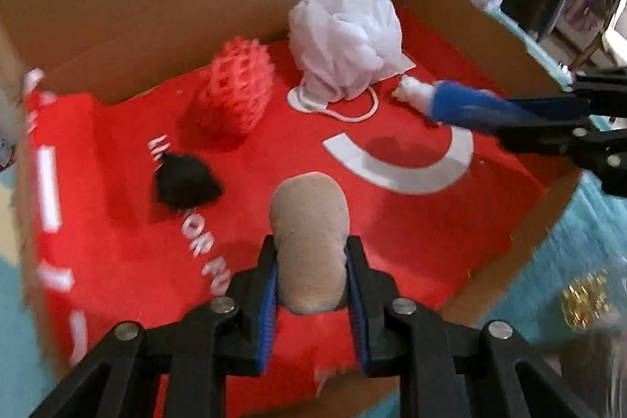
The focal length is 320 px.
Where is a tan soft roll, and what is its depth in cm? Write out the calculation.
Position in the image: (309, 210)
Endpoints: (276, 247), (346, 239)
Apparent size = √((346 − 276)² + (247 − 239)²) = 70 px
Real size ≈ 2.4 cm
Depth = focal length × real size / apparent size = 320 × 2.4 / 70 = 11.0 cm
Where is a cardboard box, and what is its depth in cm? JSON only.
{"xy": [137, 6], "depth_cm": 18.1}
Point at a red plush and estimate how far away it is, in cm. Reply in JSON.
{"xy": [236, 89], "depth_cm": 17.7}
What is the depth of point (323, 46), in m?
0.225
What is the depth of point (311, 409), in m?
0.118
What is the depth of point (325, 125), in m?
0.235
